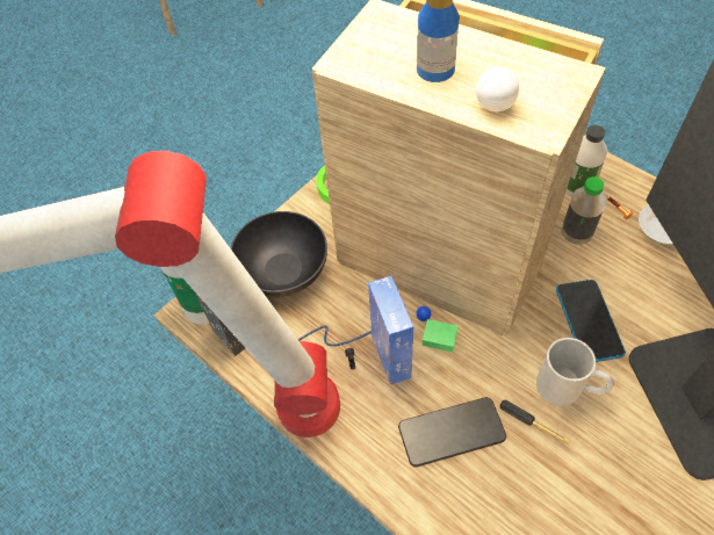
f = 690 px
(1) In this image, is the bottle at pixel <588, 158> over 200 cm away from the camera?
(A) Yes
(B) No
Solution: B
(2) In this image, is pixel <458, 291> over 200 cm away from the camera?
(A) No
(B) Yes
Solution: A
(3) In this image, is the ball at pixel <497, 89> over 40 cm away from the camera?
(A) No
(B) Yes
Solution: B
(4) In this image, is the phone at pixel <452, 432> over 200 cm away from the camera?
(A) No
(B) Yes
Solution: A
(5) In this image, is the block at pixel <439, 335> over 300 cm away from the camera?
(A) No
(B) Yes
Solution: A
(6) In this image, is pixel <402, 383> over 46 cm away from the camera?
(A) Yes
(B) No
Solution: A
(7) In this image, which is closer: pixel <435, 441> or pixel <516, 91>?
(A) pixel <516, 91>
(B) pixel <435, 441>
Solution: A
